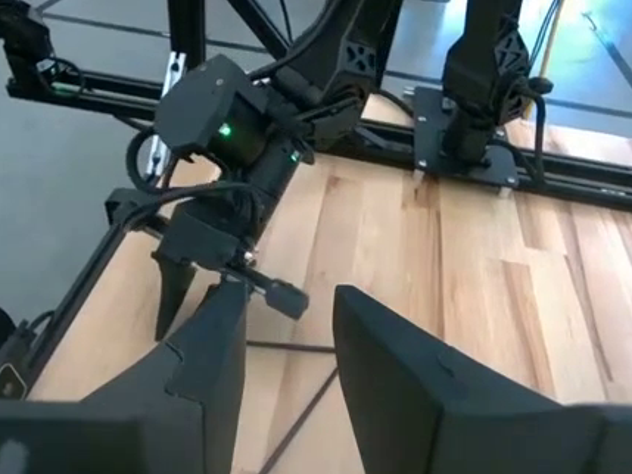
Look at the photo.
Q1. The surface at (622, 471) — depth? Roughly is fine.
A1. It's about 0.04 meters away.

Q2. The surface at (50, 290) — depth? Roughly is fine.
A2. It's about 1.34 meters away.

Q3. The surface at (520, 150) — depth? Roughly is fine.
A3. It's about 0.67 meters away.

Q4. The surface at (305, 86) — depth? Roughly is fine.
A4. It's about 0.37 meters away.

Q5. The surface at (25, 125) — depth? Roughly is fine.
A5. It's about 1.88 meters away.

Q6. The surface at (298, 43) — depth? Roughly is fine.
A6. It's about 0.38 meters away.

